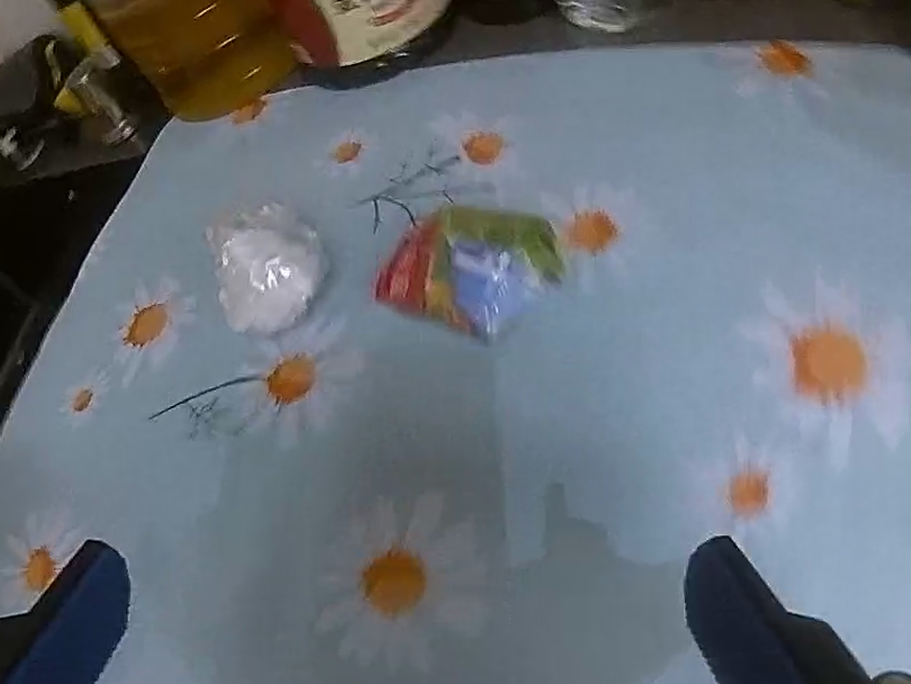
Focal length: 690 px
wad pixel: (269,275)
